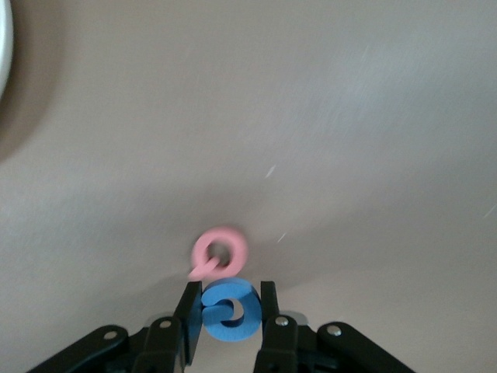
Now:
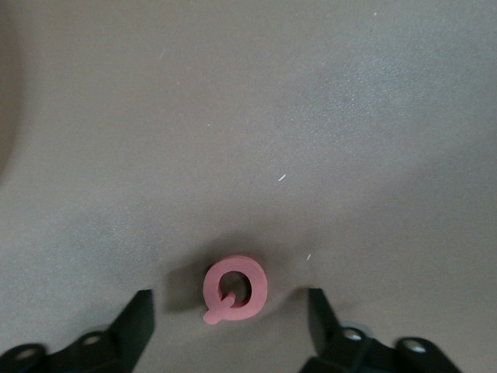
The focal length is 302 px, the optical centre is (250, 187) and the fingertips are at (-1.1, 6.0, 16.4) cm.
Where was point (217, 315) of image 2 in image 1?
[201, 274]
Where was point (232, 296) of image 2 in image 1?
[217, 259]
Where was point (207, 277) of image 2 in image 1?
[197, 243]
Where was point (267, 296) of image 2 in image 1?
[246, 261]
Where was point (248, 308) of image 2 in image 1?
[229, 269]
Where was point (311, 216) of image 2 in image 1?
[290, 204]
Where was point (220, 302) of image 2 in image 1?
[205, 264]
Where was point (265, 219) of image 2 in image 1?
[251, 202]
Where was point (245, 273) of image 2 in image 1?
[229, 243]
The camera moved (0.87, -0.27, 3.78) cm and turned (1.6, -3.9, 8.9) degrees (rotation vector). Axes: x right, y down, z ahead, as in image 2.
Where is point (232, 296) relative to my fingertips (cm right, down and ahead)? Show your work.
Same point in image 1: (217, 259)
Lens distortion: small
Without the rotation = (217, 259) rotated by (-1.6, 3.9, -8.9) degrees = (250, 270)
Disparity in y = 270 - 296 = -26 px
Pixels from centre = 270 - 187 = 83 px
Depth = (focal length · move down - pixels from centre · move ahead) / disparity = (302 · (-0.27) - 83 · 3.78) / (-26) = (-81.54 - 313.74) / (-26) = -395.28 / (-26) = 15.2 cm
Right of the camera = (x - centre x) · depth / focal length = (232 - 250) · 15.2 / 302 = -0.9 cm
Down from the camera = (y - centre y) · depth / focal length = (296 - 187) · 15.2 / 302 = 5.5 cm
Offset = (right, down, depth) - fingertips = (-0.9, 5.5, 15.2) - (-1.1, 6.0, 16.4) = (0.2, -0.5, -1.2) cm
Is that point where the fingertips would close? yes
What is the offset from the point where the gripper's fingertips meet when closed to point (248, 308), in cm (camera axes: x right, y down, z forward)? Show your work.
Same point in image 1: (229, 269)
Lens distortion: small
Without the rotation = (229, 269) rotated by (-1.6, 3.9, -8.9) degrees = (263, 279)
Disparity in y = 279 - 308 = -29 px
Pixels from centre = 279 - 187 = 92 px
Depth = (focal length · move down - pixels from centre · move ahead) / disparity = (302 · (-0.27) - 92 · 3.78) / (-29) = (-81.54 - 347.76) / (-29) = -429.3 / (-29) = 14.8 cm
Right of the camera = (x - centre x) · depth / focal length = (248 - 250) · 14.8 / 302 = -0.1 cm
Down from the camera = (y - centre y) · depth / focal length = (308 - 187) · 14.8 / 302 = 5.9 cm
Offset = (right, down, depth) - fingertips = (-0.1, 5.9, 14.8) - (-1.1, 6.0, 16.4) = (1.0, -0.1, -1.6) cm
Is that point where the fingertips would close? yes
